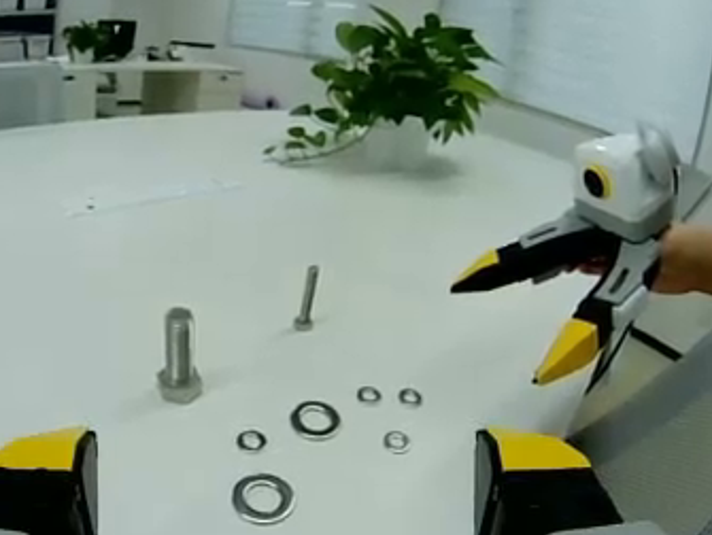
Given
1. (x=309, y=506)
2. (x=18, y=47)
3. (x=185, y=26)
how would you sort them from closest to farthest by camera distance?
(x=309, y=506) < (x=18, y=47) < (x=185, y=26)

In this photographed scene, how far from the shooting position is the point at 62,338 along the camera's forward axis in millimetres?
301

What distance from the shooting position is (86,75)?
2.243 meters

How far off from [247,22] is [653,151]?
4268 millimetres

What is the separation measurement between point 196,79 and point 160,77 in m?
0.340

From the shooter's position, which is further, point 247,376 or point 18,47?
point 18,47

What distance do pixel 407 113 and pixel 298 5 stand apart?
120.26 inches

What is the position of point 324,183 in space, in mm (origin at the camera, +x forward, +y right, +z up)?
(800, -56, 151)

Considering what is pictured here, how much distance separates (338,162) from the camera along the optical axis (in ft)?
3.184

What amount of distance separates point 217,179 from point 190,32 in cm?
461.0

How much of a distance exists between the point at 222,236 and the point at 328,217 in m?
0.179

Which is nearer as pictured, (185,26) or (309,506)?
(309,506)

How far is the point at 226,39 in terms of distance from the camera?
154.86 inches

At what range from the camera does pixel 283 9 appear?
3.382m

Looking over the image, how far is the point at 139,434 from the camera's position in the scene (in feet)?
0.818

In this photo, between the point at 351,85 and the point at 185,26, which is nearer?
the point at 351,85

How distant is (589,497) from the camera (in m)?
0.080

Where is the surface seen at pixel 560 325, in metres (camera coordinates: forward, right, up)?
(0.501, 0.248, -0.071)

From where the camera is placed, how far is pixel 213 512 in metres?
0.217

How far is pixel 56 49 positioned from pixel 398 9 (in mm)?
3864

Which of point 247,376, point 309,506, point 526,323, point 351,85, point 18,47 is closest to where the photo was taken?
point 309,506

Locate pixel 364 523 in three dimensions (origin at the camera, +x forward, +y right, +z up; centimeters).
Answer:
(23.6, 1.1, -15.1)

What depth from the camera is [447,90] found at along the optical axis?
901 millimetres
